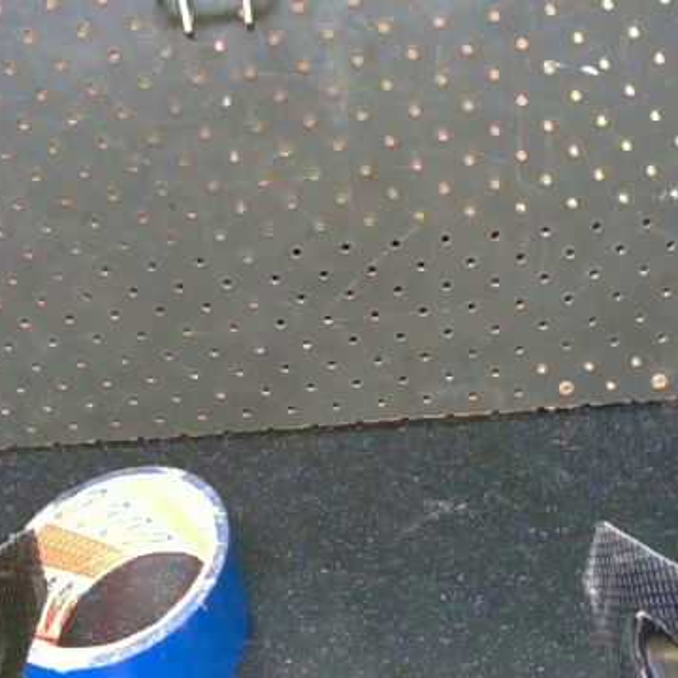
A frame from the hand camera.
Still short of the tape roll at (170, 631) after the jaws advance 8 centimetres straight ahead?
no

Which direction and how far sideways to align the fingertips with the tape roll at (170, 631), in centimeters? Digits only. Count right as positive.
-4.7

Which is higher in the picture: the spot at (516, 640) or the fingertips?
the fingertips

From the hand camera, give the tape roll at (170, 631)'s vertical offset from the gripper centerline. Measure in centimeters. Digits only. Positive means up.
-10.0

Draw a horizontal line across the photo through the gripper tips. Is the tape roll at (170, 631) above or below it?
below

